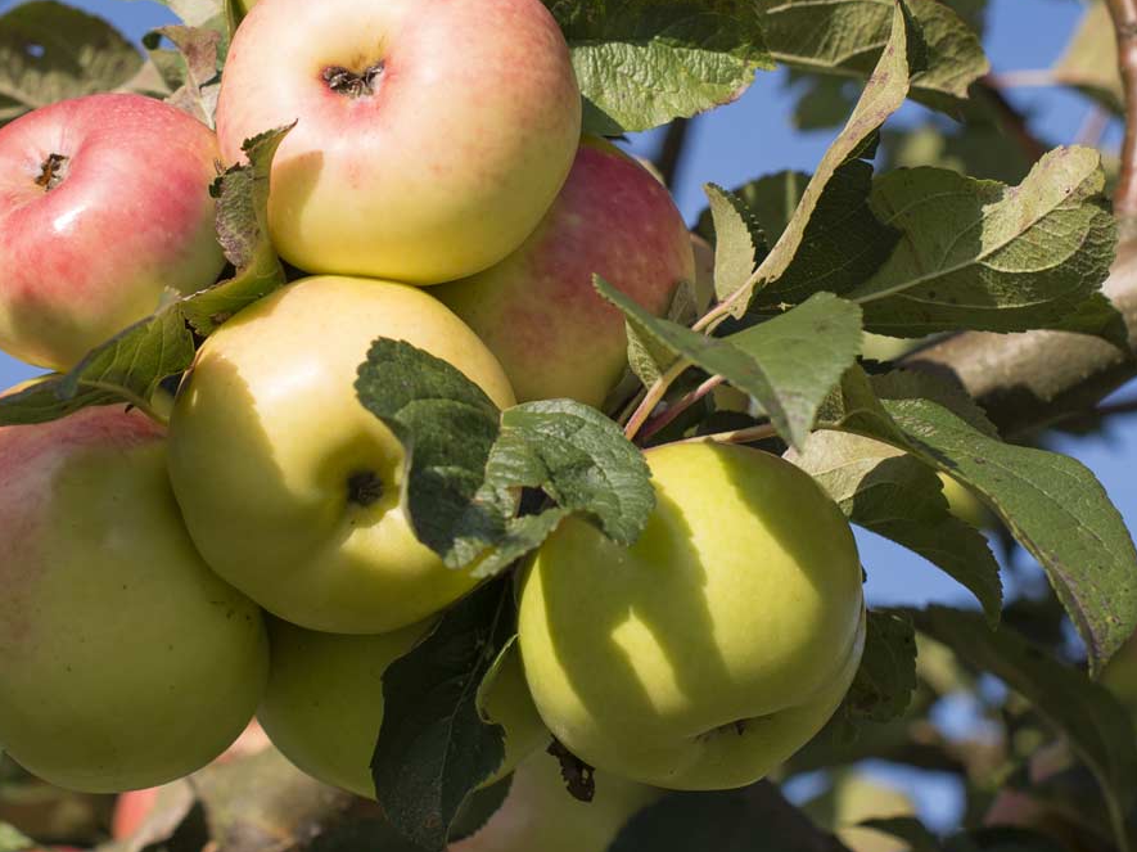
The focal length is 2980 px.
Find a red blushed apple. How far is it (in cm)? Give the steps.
Location: (401, 112)
Edge pixels: (257, 7), (545, 213)
Size in the image = sqrt((545 - 257)**2 + (213 - 7)**2) = 354 px
Physical size ~ 6.7 cm
Distance from the camera = focal length * physical size / size in the image = 2980 * 6.7 / 354 = 56.4 cm
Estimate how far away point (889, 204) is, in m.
0.578
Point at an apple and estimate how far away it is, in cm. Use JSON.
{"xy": [84, 602], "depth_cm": 56.4}
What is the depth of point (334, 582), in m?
0.552
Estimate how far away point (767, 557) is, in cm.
54.0
